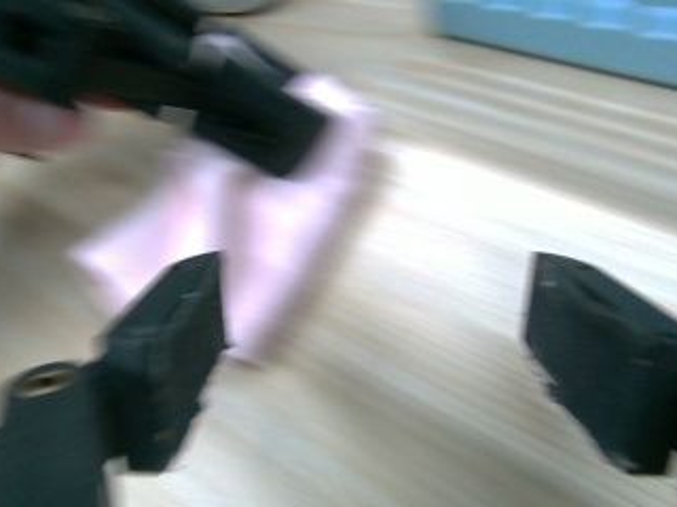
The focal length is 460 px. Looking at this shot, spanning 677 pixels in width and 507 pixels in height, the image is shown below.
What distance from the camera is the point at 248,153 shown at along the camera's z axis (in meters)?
0.134

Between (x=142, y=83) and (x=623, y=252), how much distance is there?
128 mm

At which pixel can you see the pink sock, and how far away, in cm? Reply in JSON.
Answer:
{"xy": [278, 224], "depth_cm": 14.3}

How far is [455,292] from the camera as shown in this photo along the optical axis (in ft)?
0.414

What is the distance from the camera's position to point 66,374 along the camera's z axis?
0.204ft

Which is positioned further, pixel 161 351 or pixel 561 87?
pixel 561 87

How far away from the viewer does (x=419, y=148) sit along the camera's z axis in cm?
15.0

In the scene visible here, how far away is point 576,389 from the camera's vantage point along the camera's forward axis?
7.6cm

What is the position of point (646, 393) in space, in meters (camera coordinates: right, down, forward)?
(0.042, 0.019, 0.062)

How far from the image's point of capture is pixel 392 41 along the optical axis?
17.6 centimetres

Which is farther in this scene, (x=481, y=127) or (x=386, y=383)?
(x=481, y=127)

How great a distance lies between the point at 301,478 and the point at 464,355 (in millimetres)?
51

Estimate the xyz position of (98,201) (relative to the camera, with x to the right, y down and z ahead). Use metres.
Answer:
(-0.092, -0.020, 0.175)

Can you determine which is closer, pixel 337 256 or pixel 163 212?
pixel 337 256

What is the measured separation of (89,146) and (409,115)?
0.435ft

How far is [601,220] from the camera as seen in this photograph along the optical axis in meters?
0.126

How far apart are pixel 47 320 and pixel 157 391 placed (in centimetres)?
11.8

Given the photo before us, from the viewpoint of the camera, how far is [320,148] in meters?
0.138
